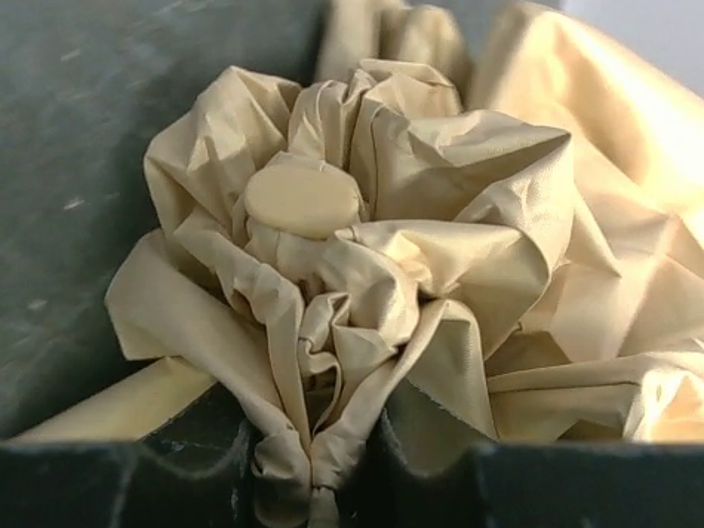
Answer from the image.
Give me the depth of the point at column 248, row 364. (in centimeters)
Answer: I'd say 9.9cm.
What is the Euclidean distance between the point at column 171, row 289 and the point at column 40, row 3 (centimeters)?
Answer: Around 6.6cm.
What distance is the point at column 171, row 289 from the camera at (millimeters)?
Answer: Maybe 112mm.
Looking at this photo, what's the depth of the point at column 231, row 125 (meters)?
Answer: Roughly 0.123m.
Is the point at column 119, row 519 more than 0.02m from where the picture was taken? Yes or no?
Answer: Yes.
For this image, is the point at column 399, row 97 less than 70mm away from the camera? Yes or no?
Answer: No.
